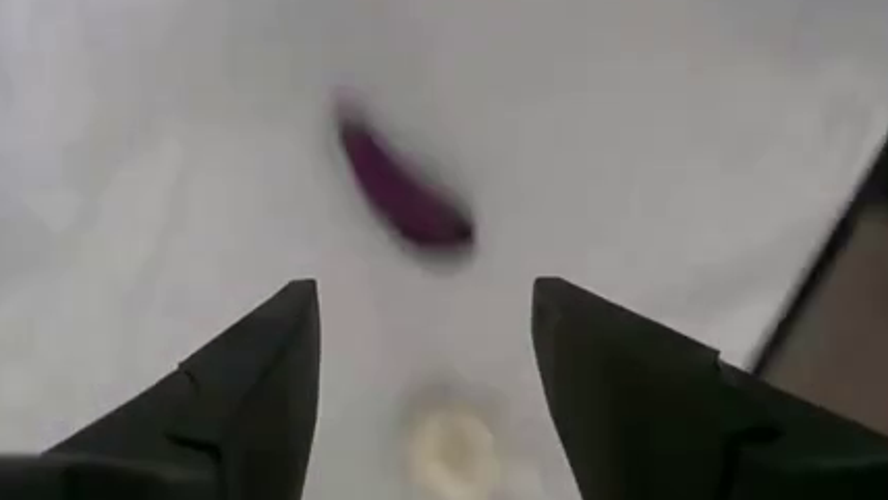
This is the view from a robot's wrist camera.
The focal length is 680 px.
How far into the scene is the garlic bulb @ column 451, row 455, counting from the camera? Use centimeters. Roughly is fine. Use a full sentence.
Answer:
The garlic bulb @ column 451, row 455 is at a depth of 26 centimeters.
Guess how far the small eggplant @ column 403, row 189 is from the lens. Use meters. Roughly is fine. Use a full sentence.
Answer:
The small eggplant @ column 403, row 189 is at a depth of 0.21 meters.
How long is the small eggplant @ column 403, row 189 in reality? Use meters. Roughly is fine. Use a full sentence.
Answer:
Judging from the image, the small eggplant @ column 403, row 189 is about 0.05 meters long.
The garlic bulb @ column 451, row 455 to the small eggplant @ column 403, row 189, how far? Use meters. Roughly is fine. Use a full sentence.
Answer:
Going straight from the garlic bulb @ column 451, row 455 to the small eggplant @ column 403, row 189 covers 0.11 meters.
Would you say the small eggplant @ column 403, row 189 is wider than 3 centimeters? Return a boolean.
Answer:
false
